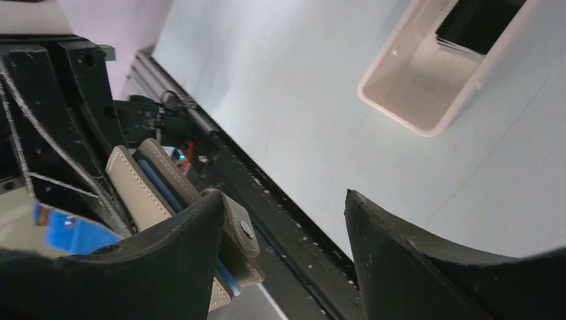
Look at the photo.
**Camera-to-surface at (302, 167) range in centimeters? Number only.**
42.2

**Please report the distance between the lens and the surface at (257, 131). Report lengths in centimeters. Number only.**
47.5

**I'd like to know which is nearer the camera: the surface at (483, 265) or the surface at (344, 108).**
surface at (483, 265)

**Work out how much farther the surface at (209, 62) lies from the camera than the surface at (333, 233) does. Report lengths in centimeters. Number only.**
17.0

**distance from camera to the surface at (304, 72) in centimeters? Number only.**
42.7

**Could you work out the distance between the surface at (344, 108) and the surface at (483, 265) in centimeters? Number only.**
35.6

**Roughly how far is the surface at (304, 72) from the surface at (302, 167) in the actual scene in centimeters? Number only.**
14.1

